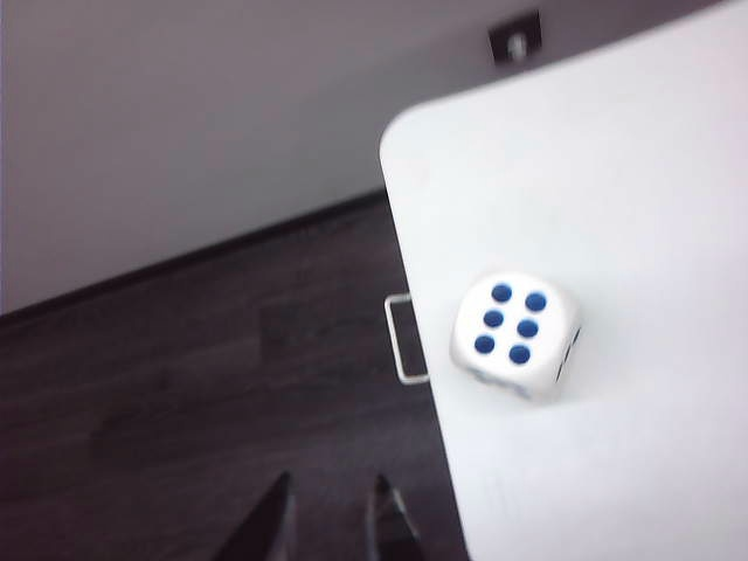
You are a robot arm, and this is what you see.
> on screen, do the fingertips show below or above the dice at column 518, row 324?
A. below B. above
A. below
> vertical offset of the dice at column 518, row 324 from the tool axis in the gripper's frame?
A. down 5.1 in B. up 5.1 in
A. down 5.1 in
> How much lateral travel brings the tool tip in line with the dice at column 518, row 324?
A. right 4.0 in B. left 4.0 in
A. right 4.0 in
